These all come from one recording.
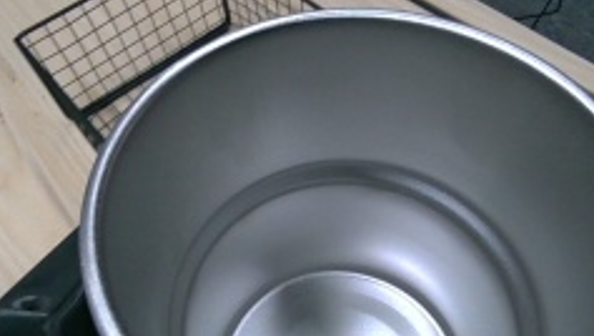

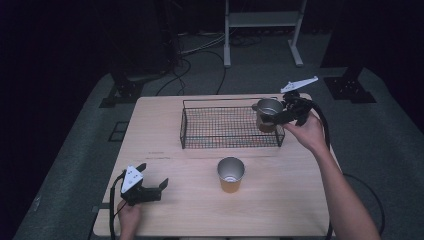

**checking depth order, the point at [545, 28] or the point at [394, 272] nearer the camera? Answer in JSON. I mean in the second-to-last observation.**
{"estimate": "point at [394, 272]"}

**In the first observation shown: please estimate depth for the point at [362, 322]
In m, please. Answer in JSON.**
{"estimate_m": 0.118}

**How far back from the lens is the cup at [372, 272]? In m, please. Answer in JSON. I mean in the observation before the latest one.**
{"estimate_m": 0.123}

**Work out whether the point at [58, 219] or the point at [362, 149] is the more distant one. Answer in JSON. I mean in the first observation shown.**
{"estimate": "point at [58, 219]"}

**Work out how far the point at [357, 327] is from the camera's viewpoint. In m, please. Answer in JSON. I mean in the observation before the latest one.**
{"estimate_m": 0.118}

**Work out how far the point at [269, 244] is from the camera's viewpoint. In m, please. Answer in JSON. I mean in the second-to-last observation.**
{"estimate_m": 0.115}

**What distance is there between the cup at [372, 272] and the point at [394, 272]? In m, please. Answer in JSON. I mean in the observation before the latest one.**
{"estimate_m": 0.005}

